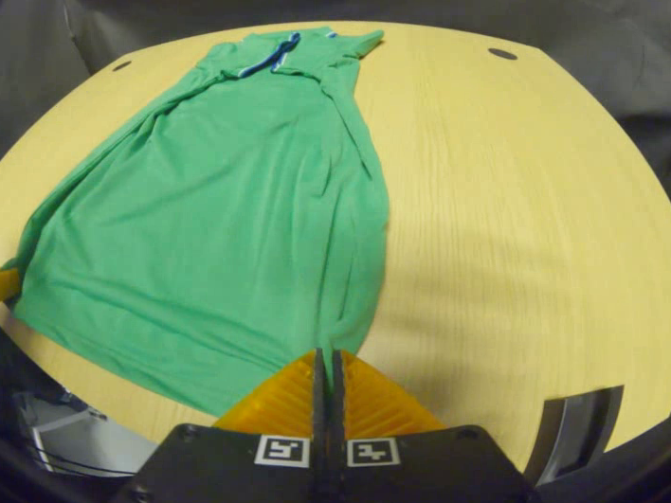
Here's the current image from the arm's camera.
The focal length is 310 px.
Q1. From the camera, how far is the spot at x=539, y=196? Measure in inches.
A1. The camera is 7.8 inches from the spot at x=539, y=196.

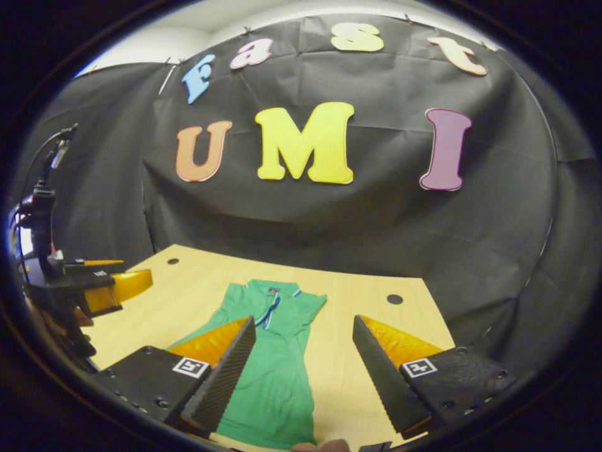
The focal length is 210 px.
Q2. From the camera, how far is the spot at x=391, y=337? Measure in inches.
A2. The camera is 3.9 inches from the spot at x=391, y=337.

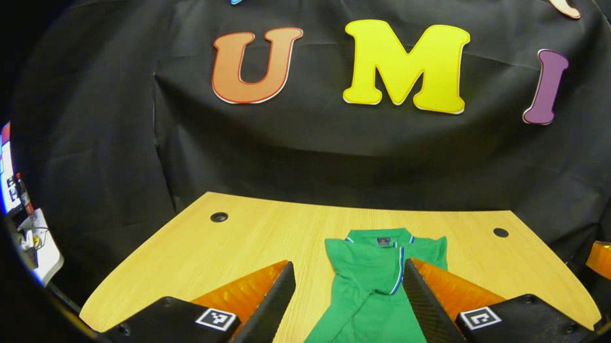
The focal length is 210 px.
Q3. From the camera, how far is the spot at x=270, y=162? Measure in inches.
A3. The camera is 24.5 inches from the spot at x=270, y=162.

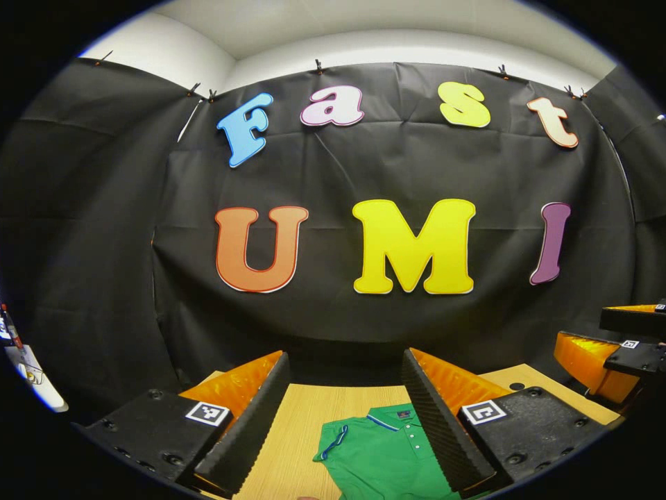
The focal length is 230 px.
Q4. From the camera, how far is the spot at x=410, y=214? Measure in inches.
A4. The camera is 22.2 inches from the spot at x=410, y=214.

